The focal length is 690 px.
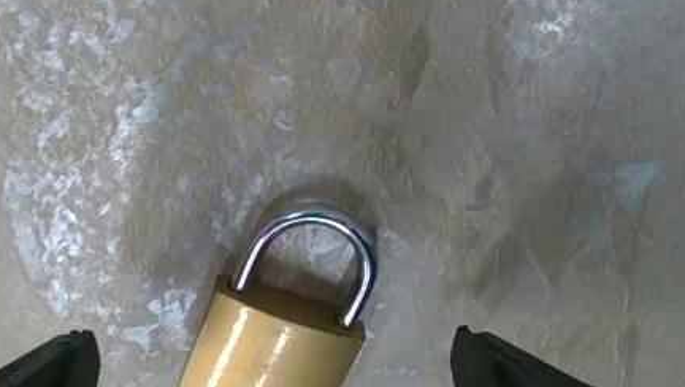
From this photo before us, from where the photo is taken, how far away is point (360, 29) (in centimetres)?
13.7

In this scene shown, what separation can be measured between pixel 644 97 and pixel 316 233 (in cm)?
7.3

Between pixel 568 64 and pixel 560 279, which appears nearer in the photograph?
pixel 568 64

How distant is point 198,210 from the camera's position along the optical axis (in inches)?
6.06

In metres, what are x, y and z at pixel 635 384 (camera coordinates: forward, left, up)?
(0.175, -0.072, -0.048)

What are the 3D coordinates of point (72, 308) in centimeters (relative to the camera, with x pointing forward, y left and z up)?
(16.5, 6.7, -2.9)

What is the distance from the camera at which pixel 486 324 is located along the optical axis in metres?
0.167

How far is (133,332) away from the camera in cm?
16.9

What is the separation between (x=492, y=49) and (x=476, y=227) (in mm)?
40

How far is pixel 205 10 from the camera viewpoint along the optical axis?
0.135 meters

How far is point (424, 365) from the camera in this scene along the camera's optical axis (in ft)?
0.567

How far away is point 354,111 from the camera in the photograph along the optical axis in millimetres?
144

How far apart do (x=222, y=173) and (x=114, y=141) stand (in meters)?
0.024

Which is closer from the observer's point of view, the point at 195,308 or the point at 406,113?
the point at 406,113

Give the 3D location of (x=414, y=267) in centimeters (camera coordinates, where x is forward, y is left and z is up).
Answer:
(16.0, -1.6, -1.7)

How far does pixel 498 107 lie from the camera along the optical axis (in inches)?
5.66

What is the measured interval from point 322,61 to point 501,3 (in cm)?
3.6

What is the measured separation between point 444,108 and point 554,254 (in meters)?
0.044

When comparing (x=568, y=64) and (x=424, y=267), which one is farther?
(x=424, y=267)

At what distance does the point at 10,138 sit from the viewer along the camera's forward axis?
0.146 meters
